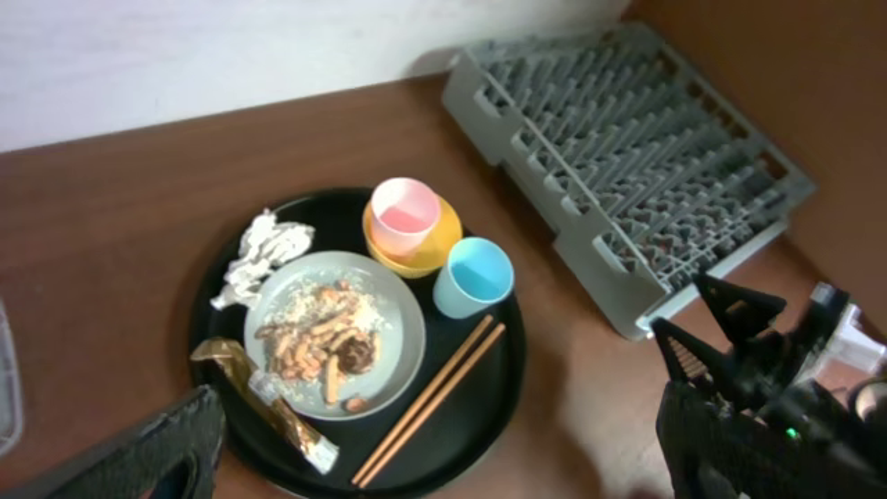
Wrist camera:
[request] To push the gold-brown wrapper toward the blue cup, which side of the gold-brown wrapper does my hand go on, right or left, from the camera's view?
[reply] left
[request] With pixel columns counted from the left edge, is the gold-brown wrapper's column minus the centre column positive or negative?
[reply] negative
[request] Reading the picture downward from its upper edge, which comes last, the gold-brown wrapper or the blue cup?
[reply] the gold-brown wrapper
